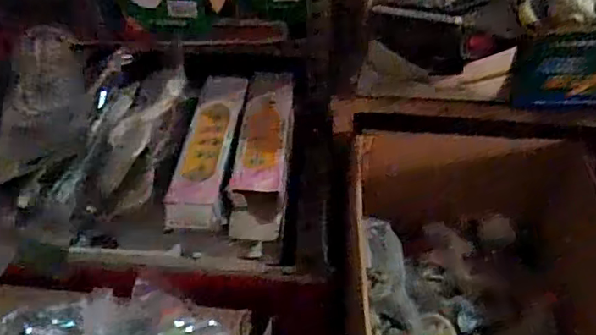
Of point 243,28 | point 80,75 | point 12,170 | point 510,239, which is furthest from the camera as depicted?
point 510,239

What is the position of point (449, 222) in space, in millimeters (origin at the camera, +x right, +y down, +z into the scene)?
(223, 82, 824)

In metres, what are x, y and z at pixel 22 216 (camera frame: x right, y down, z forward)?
(-0.294, 0.053, 0.595)

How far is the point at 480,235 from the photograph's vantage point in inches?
32.01

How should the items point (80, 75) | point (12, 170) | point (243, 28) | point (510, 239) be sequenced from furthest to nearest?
point (510, 239) → point (243, 28) → point (80, 75) → point (12, 170)

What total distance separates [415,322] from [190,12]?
488 mm

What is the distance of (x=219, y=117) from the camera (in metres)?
0.697

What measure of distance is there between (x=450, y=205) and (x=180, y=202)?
411 millimetres

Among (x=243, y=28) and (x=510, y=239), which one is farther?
(x=510, y=239)

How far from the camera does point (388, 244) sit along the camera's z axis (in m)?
0.755

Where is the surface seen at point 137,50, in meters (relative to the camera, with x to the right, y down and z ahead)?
(-0.199, -0.146, 0.694)

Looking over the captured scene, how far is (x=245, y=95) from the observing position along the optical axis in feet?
2.392

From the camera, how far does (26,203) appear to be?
59.6cm

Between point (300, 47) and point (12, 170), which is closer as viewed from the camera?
point (12, 170)

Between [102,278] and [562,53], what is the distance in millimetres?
594

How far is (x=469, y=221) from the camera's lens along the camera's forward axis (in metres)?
0.815

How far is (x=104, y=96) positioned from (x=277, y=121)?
20.6 centimetres

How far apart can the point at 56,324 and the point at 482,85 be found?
0.517m

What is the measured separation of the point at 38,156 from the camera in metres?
0.602

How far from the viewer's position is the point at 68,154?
608 mm

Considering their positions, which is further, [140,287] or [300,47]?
[300,47]

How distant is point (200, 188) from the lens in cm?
62.0

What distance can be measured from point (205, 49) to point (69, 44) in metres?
0.164
